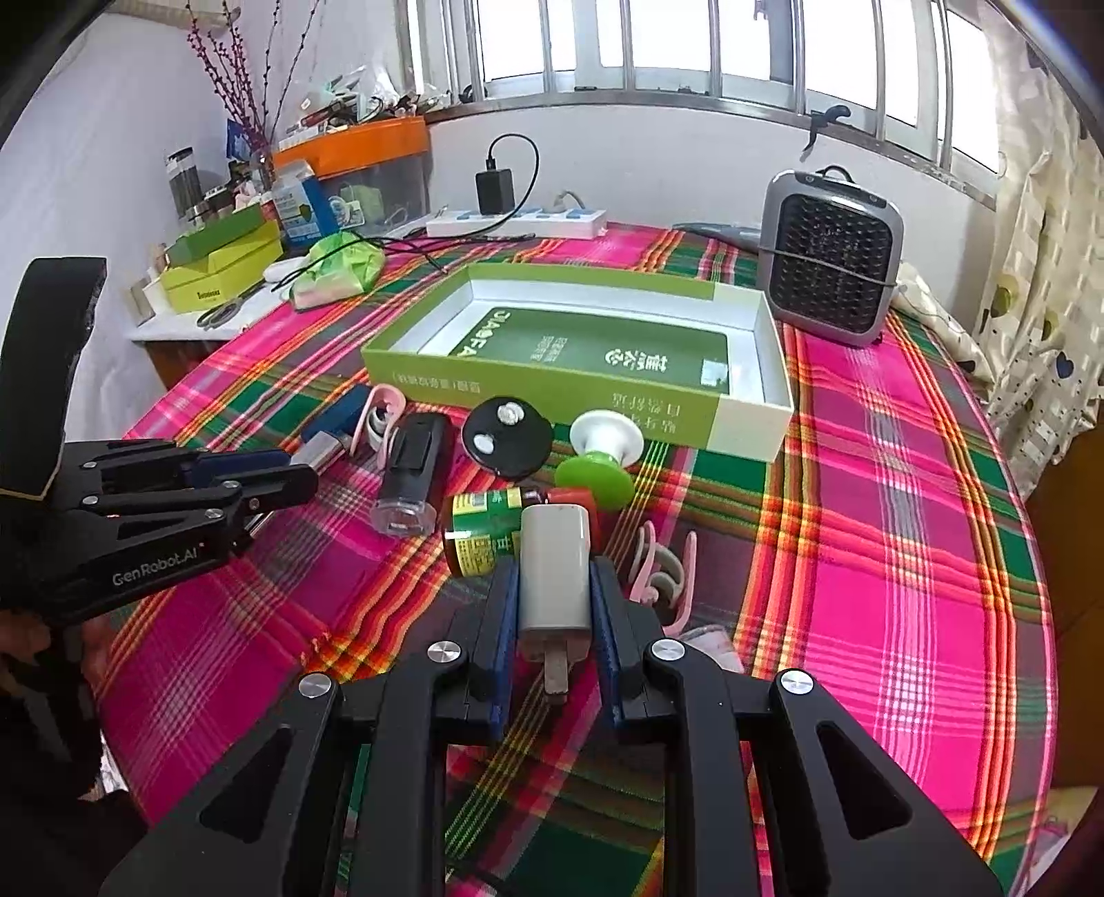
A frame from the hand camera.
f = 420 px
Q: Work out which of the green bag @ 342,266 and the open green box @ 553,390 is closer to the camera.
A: Should be the open green box.
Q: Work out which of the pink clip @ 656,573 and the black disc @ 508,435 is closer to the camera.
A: Should be the pink clip.
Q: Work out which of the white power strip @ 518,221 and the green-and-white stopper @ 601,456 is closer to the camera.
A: Should be the green-and-white stopper.
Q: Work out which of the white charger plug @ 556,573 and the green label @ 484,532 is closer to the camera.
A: Should be the white charger plug.
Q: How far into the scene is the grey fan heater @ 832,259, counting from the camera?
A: Estimated at 24.0 centimeters.
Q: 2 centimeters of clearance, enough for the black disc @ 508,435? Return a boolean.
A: False
